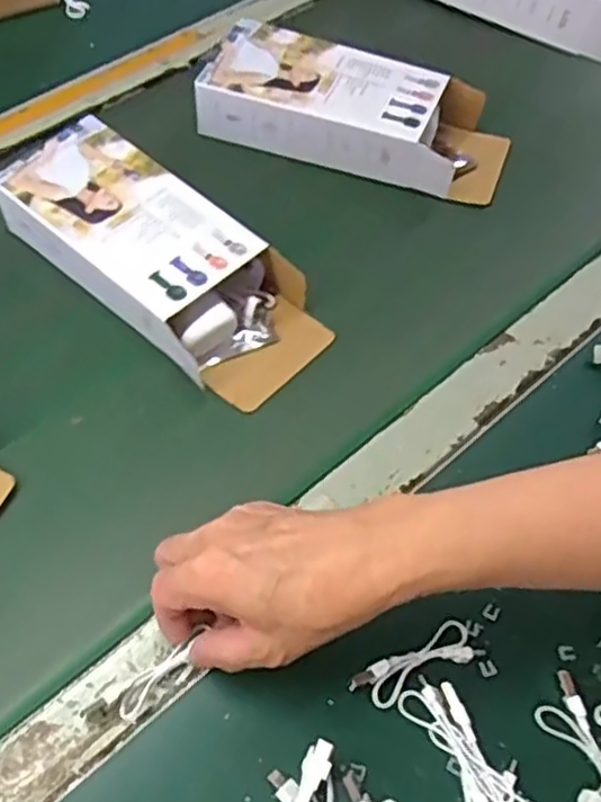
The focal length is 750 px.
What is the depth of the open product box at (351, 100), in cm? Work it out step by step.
Edges: (198, 72), (508, 154)
Real size ≈ 27.0 cm
Apparent size = √((508 − 198)² + (154 − 72)²) = 321 px
Distance = focal length × real size / apparent size = 750 × 27.0 / 321 = 63.1 cm
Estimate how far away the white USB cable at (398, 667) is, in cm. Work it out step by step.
Edges: (350, 692), (479, 624)
Real size ≈ 7.6 cm
Apparent size = √((479 − 350)² + (692 − 624)²) = 146 px
Distance = focal length × real size / apparent size = 750 × 7.6 / 146 = 39.0 cm
